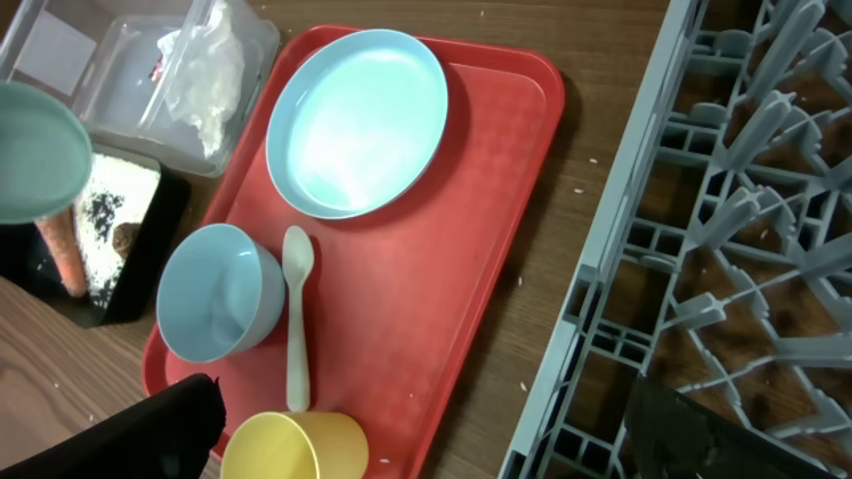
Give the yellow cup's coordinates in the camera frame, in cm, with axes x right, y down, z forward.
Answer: (-10.8, 14.7, 29.5)
